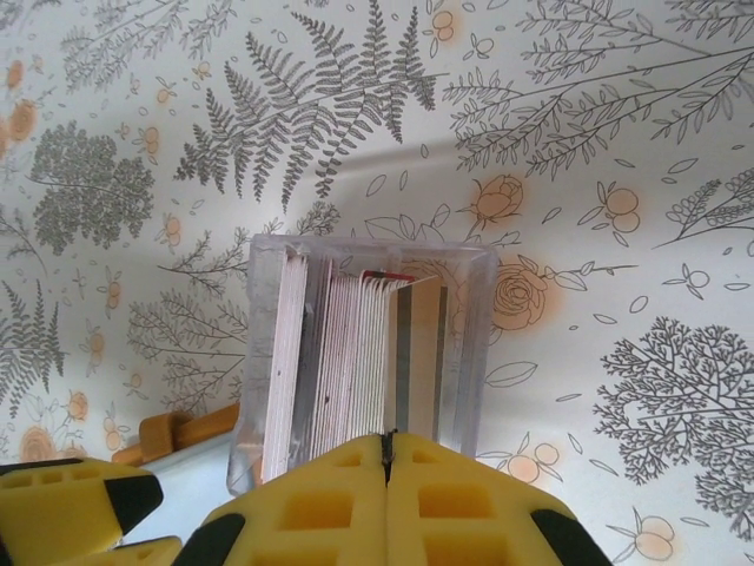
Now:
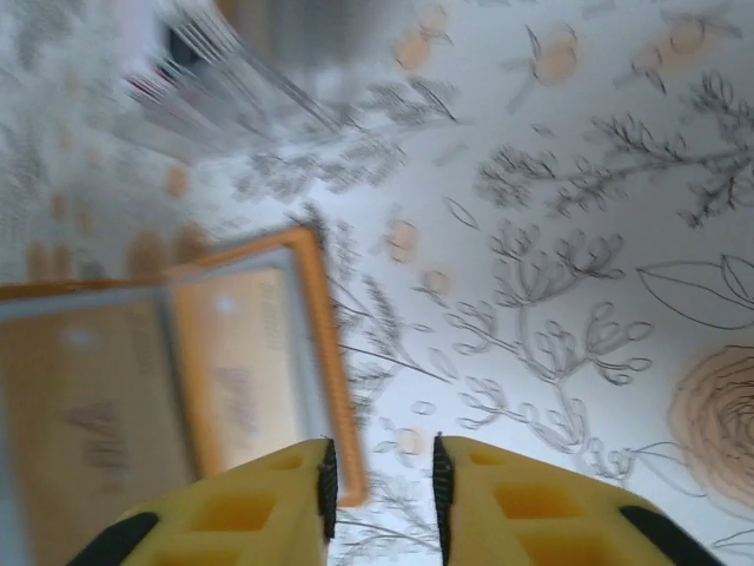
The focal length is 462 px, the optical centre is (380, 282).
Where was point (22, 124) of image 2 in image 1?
[38, 301]
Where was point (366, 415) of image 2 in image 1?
out of view
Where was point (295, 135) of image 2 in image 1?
hidden
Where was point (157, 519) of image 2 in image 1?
on the gripper
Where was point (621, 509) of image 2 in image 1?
on the gripper
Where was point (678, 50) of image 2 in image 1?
out of view
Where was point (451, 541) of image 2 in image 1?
on the gripper
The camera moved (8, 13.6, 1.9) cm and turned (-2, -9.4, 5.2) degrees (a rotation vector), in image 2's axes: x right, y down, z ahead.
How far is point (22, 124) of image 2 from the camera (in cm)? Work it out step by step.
In image 1: (38, 301)
Lens distortion: small
Corrected for the turn = (38, 301) rotated by (2, 9.4, -5.2) degrees = (146, 308)
Shift in y = 308 − 124 = 184 px
Pixels from centre = 308 − 282 = 26 px
Depth = (focal length × move down − pixels from centre × move ahead) / shift = (462 × 13.6 − 26 × 1.9) / 184 = (6283.2 − 49.4) / 184 = 6233.8 / 184 = 33.9 cm
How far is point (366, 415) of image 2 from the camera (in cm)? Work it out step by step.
In image 1: out of view, so can't triangulate
Estimated depth ≈ 16.4 cm
